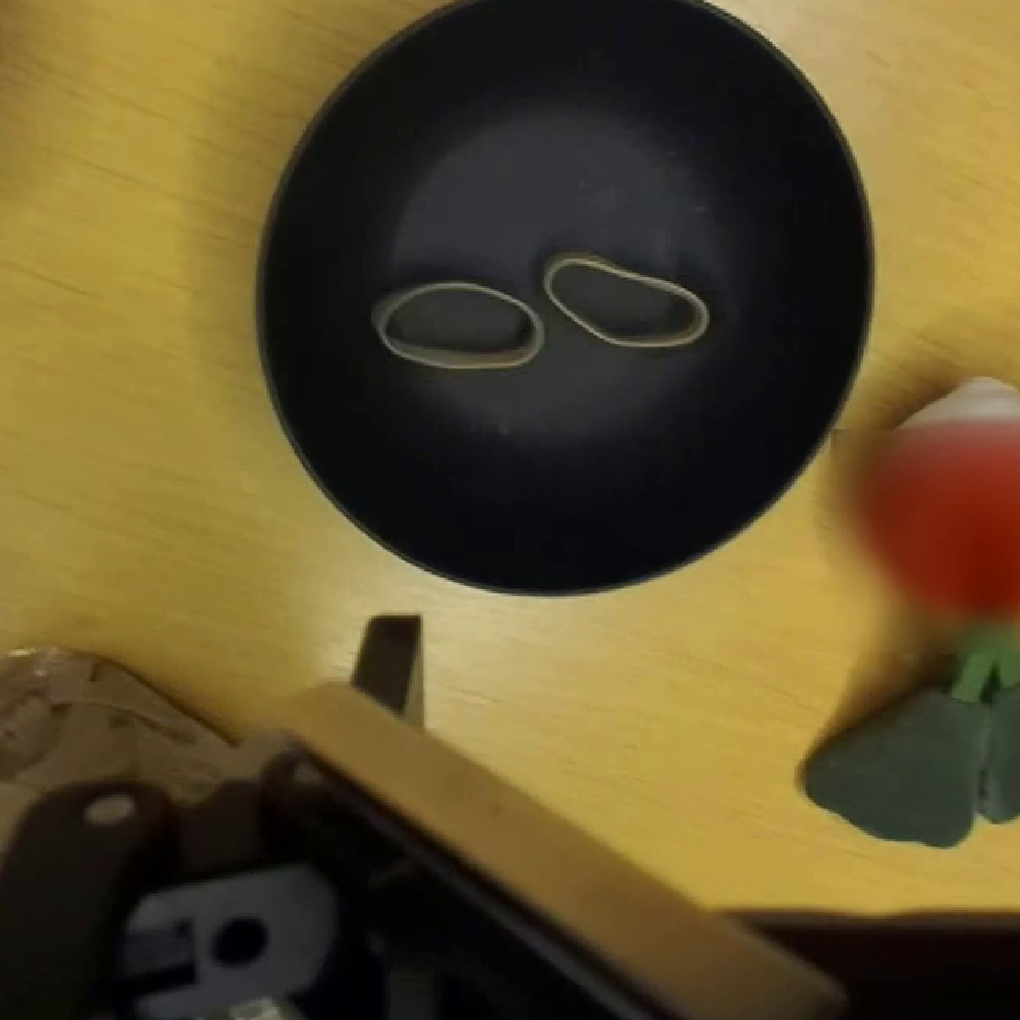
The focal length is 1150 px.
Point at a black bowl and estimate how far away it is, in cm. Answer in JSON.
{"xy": [579, 472], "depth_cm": 38.2}
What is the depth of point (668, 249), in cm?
37.0
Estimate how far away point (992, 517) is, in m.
0.363
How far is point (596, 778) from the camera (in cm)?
45.5
